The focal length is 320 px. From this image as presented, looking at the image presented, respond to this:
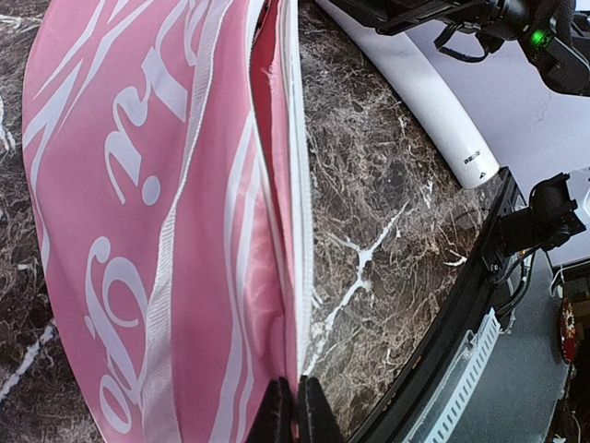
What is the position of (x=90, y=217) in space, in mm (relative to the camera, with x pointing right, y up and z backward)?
(-122, 3, -170)

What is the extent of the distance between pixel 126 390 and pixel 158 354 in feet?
0.107

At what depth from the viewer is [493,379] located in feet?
1.102

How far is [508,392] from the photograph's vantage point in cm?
34.9

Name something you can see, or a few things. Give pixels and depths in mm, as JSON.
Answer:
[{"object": "tube", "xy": [415, 92], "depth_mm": 373}, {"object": "cover", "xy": [158, 232], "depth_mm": 175}]

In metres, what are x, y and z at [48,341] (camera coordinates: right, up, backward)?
(-0.149, -0.074, -0.149)

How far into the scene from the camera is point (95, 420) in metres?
0.147

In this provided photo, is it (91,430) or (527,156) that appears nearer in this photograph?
(91,430)

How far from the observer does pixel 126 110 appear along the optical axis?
186 mm

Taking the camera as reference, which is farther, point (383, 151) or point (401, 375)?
point (383, 151)

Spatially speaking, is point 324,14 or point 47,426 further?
point 324,14

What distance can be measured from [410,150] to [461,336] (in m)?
0.238

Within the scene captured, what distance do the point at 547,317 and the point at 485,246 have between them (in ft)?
1.040

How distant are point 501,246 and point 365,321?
0.301 metres

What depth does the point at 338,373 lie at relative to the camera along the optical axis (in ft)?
0.780

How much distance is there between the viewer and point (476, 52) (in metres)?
0.471

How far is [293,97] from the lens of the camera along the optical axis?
0.098 metres

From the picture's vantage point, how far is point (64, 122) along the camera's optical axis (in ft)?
0.574
